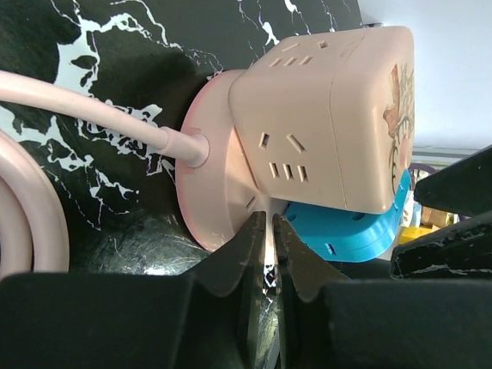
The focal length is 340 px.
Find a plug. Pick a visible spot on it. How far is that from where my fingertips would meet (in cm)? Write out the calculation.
Where the fingertips would meet: pixel (266, 220), depth ≈ 14.9 cm
Plug: pixel (322, 109), depth ≈ 10.5 cm
Forward = object depth − fingertip depth = 10.5 − 14.9 = -4.4 cm
Right of the fingertips ≈ 1.8 cm
Down from the fingertips ≈ -4.0 cm
Distance = √(forward² + right² + down²) = √((-4.4)² + 1.8² + (-4.0)²) = 6.2 cm
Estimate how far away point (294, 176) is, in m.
0.13
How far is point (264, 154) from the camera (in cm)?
13.0
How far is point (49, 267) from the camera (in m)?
0.10
